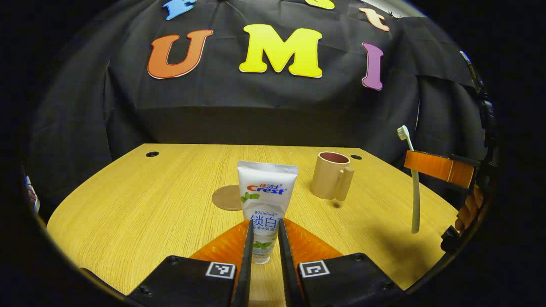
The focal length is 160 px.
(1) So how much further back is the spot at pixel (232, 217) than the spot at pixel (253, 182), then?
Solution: Around 5.3 in.
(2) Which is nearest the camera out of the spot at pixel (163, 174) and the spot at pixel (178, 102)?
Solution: The spot at pixel (163, 174).
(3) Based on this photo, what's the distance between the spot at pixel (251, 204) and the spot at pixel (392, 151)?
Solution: Around 37.4 in.
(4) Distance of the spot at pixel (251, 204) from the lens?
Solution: Around 4.9 in.
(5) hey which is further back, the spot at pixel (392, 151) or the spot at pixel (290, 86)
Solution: The spot at pixel (392, 151).
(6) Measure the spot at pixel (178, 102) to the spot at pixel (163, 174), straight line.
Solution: Around 13.3 in.
